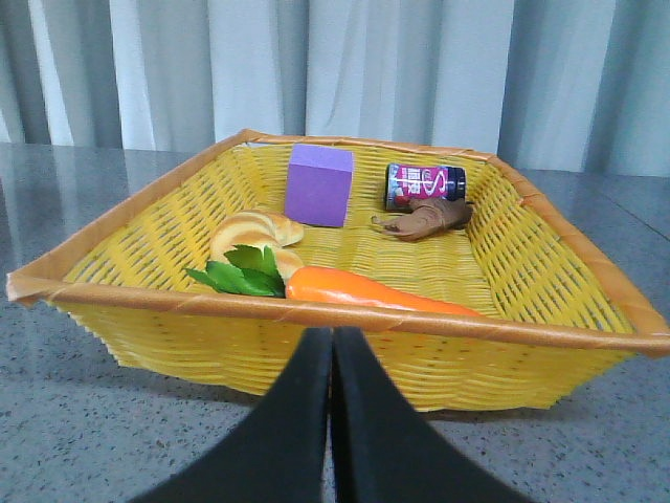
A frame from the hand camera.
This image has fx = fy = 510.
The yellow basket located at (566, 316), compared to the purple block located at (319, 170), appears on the right side in the image.
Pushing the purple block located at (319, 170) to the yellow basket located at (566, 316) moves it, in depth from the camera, closer
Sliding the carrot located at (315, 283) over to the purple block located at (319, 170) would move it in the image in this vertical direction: up.
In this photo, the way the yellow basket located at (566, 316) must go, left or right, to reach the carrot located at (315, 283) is left.
